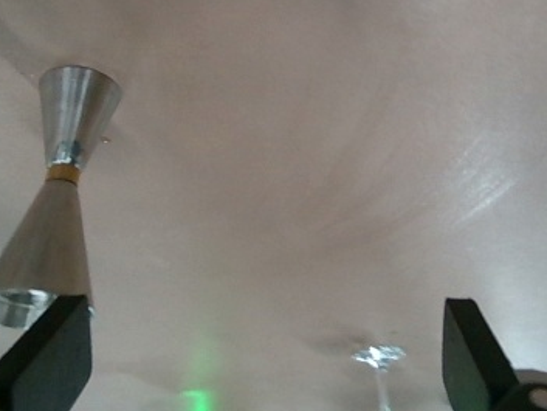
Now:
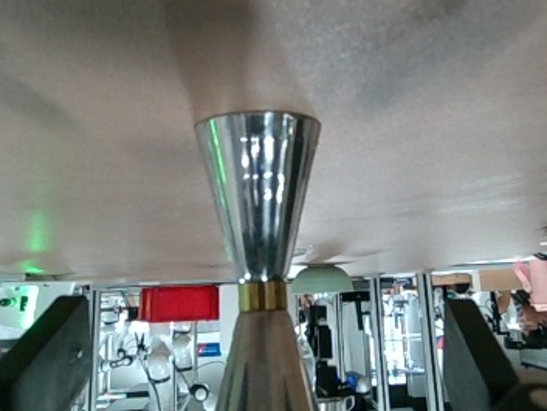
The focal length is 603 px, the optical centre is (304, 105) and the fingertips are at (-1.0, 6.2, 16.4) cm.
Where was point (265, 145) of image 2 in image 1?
[64, 80]
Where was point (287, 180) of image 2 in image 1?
[83, 104]
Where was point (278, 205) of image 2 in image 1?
[72, 115]
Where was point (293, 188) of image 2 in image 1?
[91, 112]
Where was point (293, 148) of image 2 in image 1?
[93, 89]
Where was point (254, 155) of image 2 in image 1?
[56, 86]
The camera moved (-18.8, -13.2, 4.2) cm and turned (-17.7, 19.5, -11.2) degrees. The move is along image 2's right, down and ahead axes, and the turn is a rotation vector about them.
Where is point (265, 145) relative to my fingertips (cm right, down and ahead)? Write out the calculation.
Same point in image 1: (64, 80)
Lens distortion: small
With the camera's turn undone = (64, 80) rotated by (17.7, -19.5, 11.2) degrees = (-227, -237)
Shift in x = -227 - 265 = -492 px
Pixels from centre = -227 - 304 = -531 px
Depth = (focal length * move right - pixels from centre * move ahead) / shift = (603 * (-18.8) - (-531) * 4.2) / (-492) = (-11336.4 - (-2230.2)) / (-492) = -9106.2 / (-492) = 18.5 cm
Right of the camera = (x - centre x) * depth / focal length = (265 - 304) * 18.5 / 603 = -1.2 cm
Down from the camera = (y - centre y) * depth / focal length = (145 - 105) * 18.5 / 603 = 1.2 cm
Offset = (right, down, depth) - fingertips = (-1.2, 1.2, 18.5) - (-1.0, 6.2, 16.4) = (-0.2, -5.0, 2.1) cm
Would closing now pinch that exact spot? no
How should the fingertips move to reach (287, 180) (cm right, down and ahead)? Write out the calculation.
Same point in image 1: (83, 104)
Lens distortion: small
With the camera's turn undone = (83, 104) rotated by (17.7, -19.5, 11.2) degrees = (-196, -194)
Shift in x = -196 - 287 = -483 px
Pixels from centre = -196 - 304 = -500 px
Depth = (focal length * move right - pixels from centre * move ahead) / shift = (603 * (-18.8) - (-500) * 4.2) / (-483) = (-11336.4 - (-2100)) / (-483) = -9236.4 / (-483) = 19.1 cm
Right of the camera = (x - centre x) * depth / focal length = (287 - 304) * 19.1 / 603 = -0.5 cm
Down from the camera = (y - centre y) * depth / focal length = (180 - 105) * 19.1 / 603 = 2.4 cm
Offset = (right, down, depth) - fingertips = (-0.5, 2.4, 19.1) - (-1.0, 6.2, 16.4) = (0.5, -3.8, 2.7) cm
Would closing now pinch that exact spot? no
